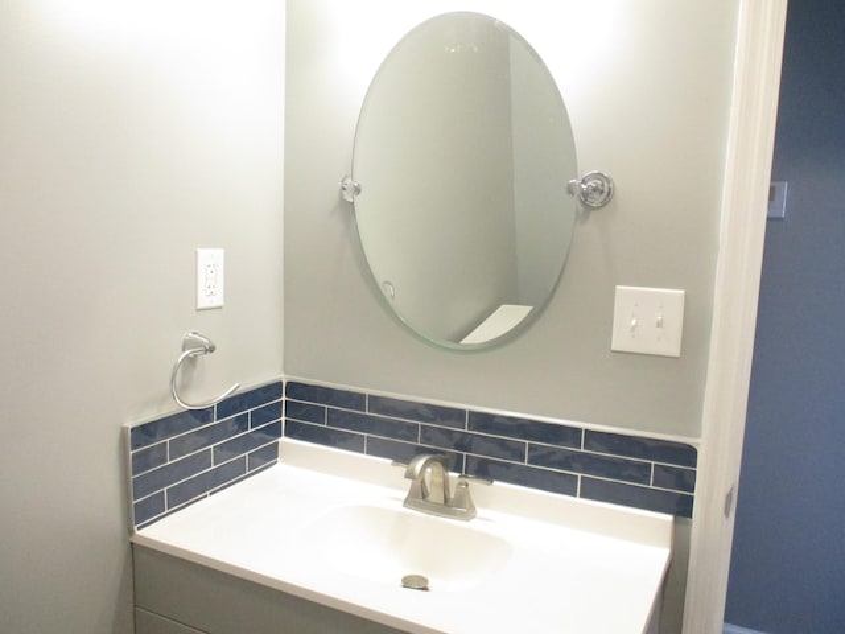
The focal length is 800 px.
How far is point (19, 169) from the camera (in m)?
1.15
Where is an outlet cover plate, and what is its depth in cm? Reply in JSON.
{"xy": [210, 278], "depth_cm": 147.2}
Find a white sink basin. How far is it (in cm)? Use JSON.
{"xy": [404, 547], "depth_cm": 150.0}
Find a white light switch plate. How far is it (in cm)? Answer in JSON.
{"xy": [648, 321], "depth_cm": 137.0}
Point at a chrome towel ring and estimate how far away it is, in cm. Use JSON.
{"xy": [189, 352], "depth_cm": 142.8}
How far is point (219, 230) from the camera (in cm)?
149.1
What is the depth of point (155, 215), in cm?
135.4
